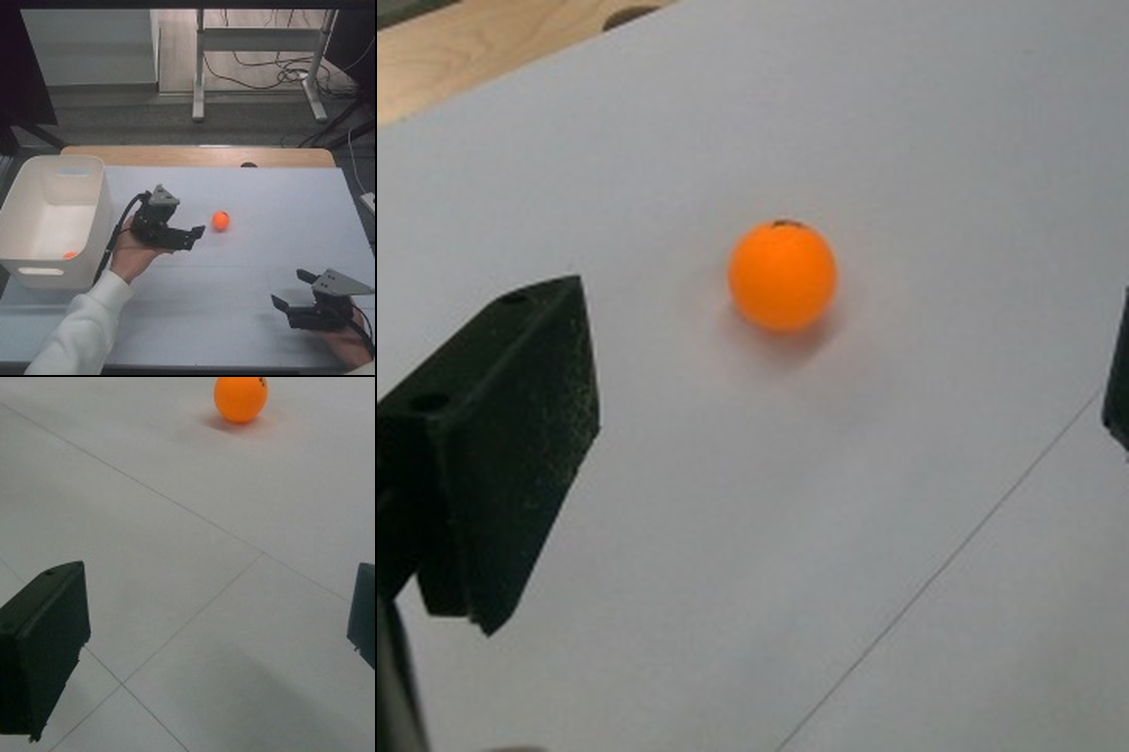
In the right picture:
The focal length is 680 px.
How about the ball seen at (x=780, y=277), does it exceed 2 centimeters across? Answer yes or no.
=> yes
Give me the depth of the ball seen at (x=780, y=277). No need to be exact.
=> Its depth is about 24 centimeters.
